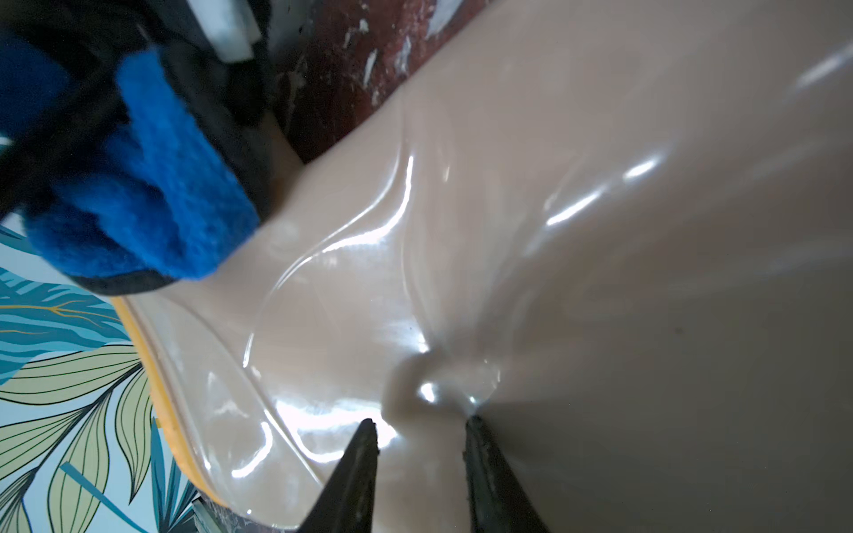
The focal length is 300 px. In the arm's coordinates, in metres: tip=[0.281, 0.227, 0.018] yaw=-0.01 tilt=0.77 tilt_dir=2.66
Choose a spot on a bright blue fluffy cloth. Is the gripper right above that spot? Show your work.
Bright blue fluffy cloth: pixel (155, 208)
Going straight down, the gripper lands at: (426, 429)
Gap right in the picture ≈ -0.062 m
Gap up in the picture ≈ 0.065 m
Picture right, in the arm's axes = (cos(yaw), sin(yaw)) = (cos(-0.01), sin(-0.01)) = (1.000, -0.010)
Picture up, in the arm's axes = (-sin(yaw), cos(yaw)) = (0.010, 1.000)
Move = gap right × picture right + gap up × picture up = -0.062 × (1.000, -0.010) + 0.065 × (0.010, 1.000) = (-0.061, 0.066) m
Target = tip + move = (0.281, 0.227) + (-0.061, 0.066) = (0.220, 0.293) m
Length of the move = √((-0.061)² + 0.066²) = 0.090 m
Lined up (within 0.02 m)? 0.090 ≥ 0.02, so no
